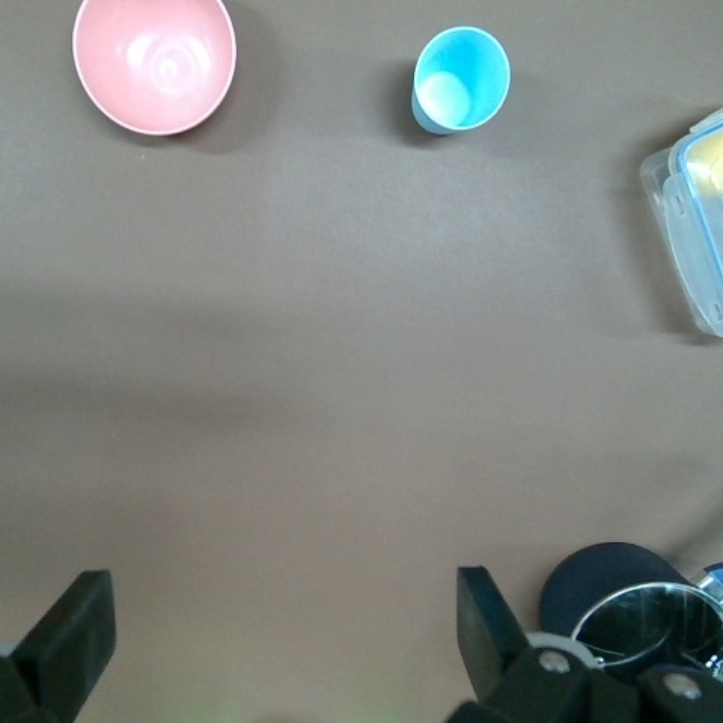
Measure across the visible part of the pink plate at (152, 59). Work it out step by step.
Real size ≈ 13.2 cm
Edges: (76, 67), (234, 67)
Apparent size = 234 - 76 = 158 px
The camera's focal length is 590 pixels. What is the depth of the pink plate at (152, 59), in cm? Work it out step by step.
Distance = focal length · real size / apparent size = 590 · 13.2 / 158 = 49.3 cm
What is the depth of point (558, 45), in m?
0.533
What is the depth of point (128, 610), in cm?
64.1
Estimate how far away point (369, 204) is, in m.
0.559
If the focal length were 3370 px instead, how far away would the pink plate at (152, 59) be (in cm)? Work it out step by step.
Distance = focal length · real size / apparent size = 3370 · 13.2 / 158 = 281.5 cm
